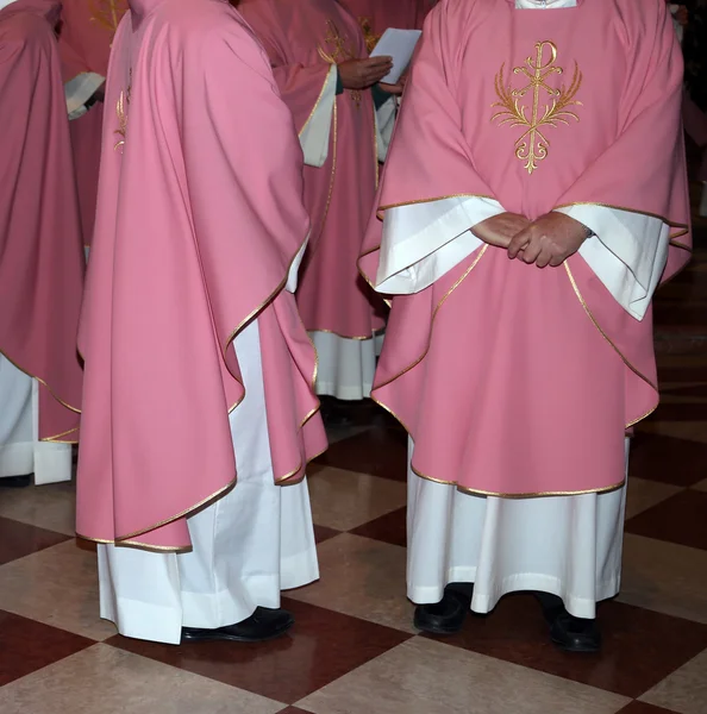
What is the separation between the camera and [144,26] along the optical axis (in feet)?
9.81

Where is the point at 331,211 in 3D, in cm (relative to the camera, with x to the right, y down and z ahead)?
(-9, -62, 546)

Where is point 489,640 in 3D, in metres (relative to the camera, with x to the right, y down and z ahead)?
(0.35, 0.73, 3.29)

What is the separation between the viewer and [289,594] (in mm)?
3568

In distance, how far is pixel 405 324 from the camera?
331 cm

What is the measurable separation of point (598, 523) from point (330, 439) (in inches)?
79.7

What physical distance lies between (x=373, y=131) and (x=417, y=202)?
2513mm

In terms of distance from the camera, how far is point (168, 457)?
301 cm

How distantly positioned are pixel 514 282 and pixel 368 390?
2488 mm

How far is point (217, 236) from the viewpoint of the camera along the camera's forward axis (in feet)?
9.69

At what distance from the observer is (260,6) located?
5.20 meters

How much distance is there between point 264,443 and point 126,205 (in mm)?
681

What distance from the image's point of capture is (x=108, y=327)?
3105 mm

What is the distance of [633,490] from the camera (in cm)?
458

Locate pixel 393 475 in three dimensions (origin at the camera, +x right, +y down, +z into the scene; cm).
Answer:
(14, 43, 468)

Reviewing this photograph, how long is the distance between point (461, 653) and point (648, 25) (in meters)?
1.60

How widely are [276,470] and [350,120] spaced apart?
261 cm

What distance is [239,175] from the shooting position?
298cm
